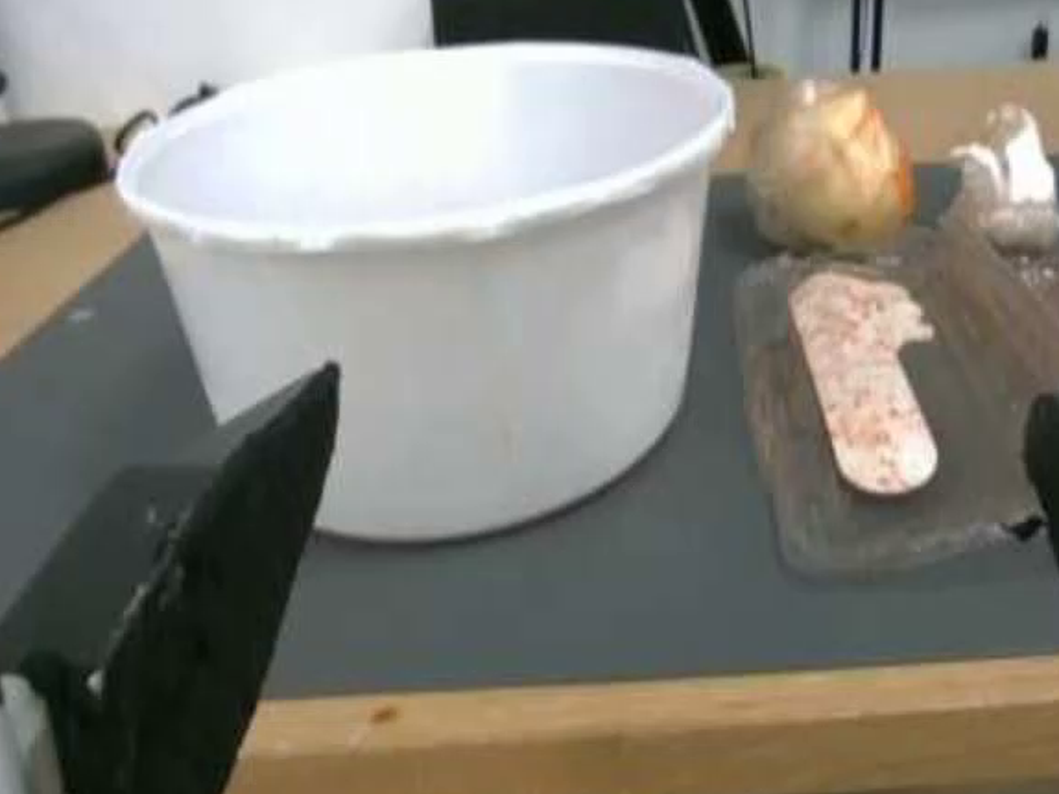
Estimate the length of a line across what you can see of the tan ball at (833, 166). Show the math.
Actual size ~ 8.7 cm
Edges: (748, 166), (912, 166)
Size in the image = 912 - 748 = 164 px
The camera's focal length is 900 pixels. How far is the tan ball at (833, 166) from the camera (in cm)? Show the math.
Depth = focal length * actual size / size in the image = 900 * 8.7 / 164 = 47.7 cm
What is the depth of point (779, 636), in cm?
26.5
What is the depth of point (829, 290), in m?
0.406
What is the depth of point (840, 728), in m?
0.244
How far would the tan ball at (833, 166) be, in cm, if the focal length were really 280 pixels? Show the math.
Depth = focal length * actual size / size in the image = 280 * 8.7 / 164 = 14.9 cm
